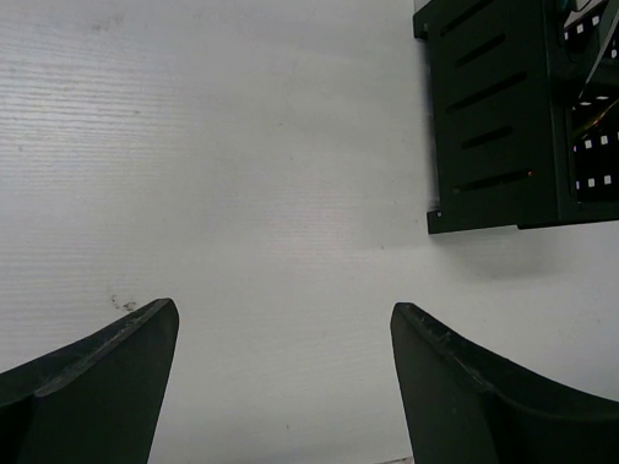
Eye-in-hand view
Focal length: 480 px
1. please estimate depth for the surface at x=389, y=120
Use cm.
39.4
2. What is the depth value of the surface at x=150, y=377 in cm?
12.2
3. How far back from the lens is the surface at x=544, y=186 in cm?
29.1
